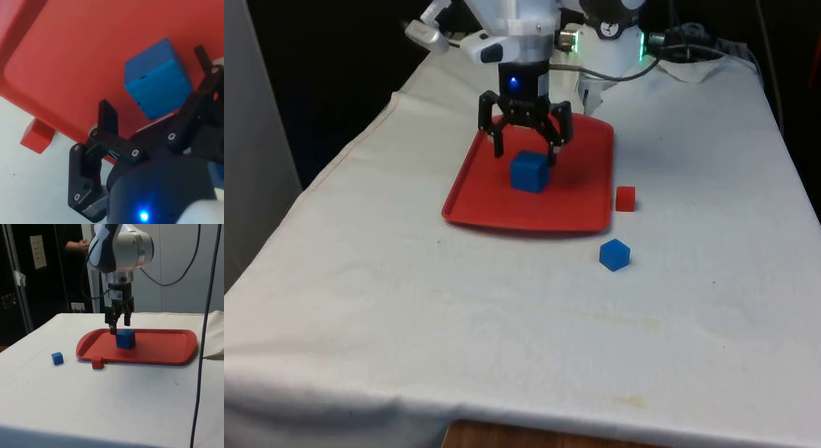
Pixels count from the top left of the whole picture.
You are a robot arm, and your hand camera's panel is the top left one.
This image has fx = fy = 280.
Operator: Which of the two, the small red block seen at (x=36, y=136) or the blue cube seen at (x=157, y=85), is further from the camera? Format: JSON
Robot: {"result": "small red block"}
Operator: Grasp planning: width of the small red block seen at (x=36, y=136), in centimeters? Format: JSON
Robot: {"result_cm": 3.4}
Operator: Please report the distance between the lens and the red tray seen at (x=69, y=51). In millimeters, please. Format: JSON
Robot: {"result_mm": 289}
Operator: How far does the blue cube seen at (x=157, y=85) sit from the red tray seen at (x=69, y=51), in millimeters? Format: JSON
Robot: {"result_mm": 106}
